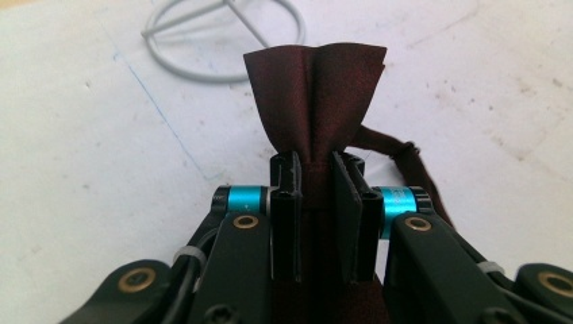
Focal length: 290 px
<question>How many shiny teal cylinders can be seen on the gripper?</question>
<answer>There are two shiny teal cylinders.</answer>
<question>Estimate depth: the point at (277, 107). Use centimetres. Answer in JSON.</question>
<answer>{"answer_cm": 11.1}</answer>
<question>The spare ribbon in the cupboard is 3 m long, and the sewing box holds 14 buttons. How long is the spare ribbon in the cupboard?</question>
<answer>The spare ribbon is 3 m long.</answer>
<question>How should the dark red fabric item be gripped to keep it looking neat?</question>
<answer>Grip it gently around its middle so the folds are not crushed or creased.</answer>
<question>What's the depth to the pinched fabric seen at (314, 101)? Use centimetres. Answer in JSON.</question>
<answer>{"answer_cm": 11.4}</answer>
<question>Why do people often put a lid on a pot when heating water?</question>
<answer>A lid keeps the heat in, so the water boils faster.</answer>
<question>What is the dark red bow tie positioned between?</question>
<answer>The bow tie is between the black jaws of the gripper.</answer>
